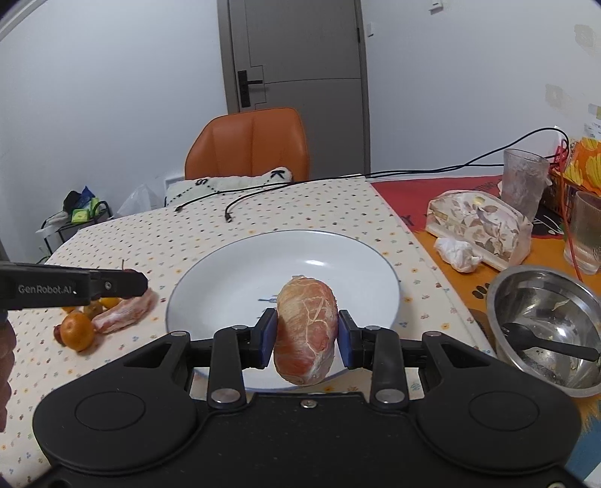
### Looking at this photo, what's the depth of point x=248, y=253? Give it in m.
Close to 0.314 m.

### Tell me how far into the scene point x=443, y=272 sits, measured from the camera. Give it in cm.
Somewhere near 29.8 cm.

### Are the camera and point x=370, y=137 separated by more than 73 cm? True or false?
true

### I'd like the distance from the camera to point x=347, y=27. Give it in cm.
135.7 cm.

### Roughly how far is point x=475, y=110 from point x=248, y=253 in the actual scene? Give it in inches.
Roughly 34.7 in.

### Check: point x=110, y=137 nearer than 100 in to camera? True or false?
true

